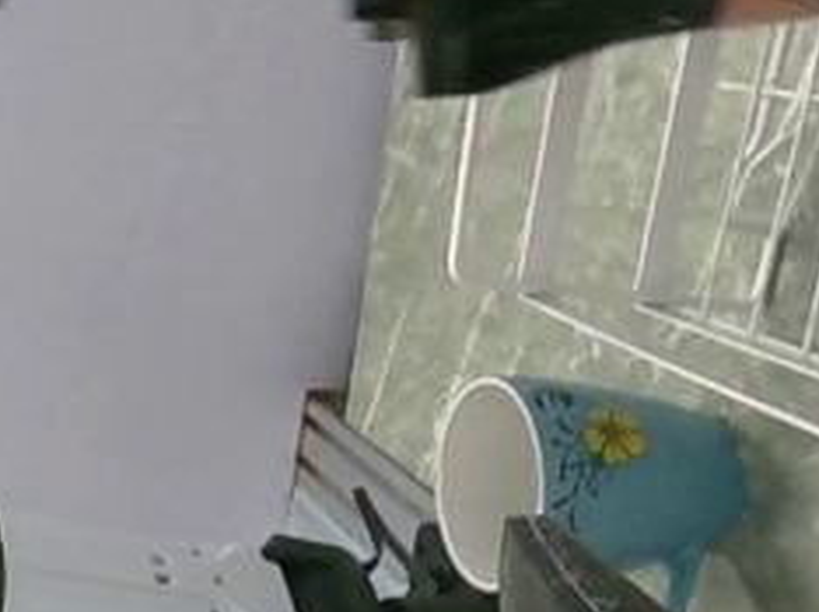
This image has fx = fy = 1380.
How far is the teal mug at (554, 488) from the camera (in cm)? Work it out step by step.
Physical size ≈ 12.2 cm
Edges: (438, 476), (744, 509)
Apparent size = √((744 − 438)² + (509 − 476)²) = 308 px
Depth = focal length × physical size / apparent size = 1380 × 12.2 / 308 = 54.7 cm
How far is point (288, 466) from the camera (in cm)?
96.6
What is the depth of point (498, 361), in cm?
72.9
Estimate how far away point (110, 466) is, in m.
0.918
